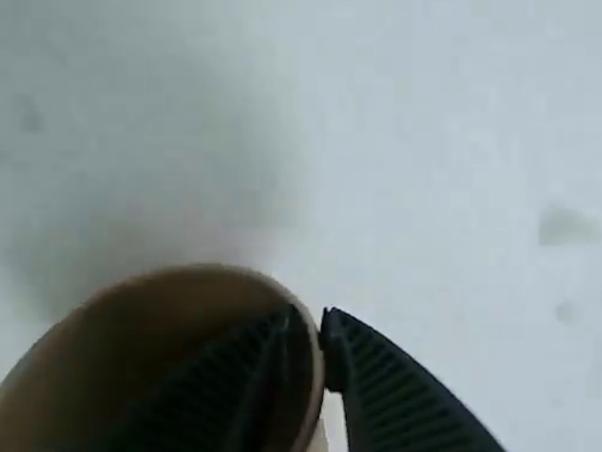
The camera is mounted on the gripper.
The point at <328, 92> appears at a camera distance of 14.1 centimetres.
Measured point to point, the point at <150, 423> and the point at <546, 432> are 15.1 centimetres apart.
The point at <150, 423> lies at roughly 9.1 centimetres from the camera.
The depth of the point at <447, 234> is 15.8 centimetres.
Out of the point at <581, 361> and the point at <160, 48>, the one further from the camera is the point at <581, 361>.
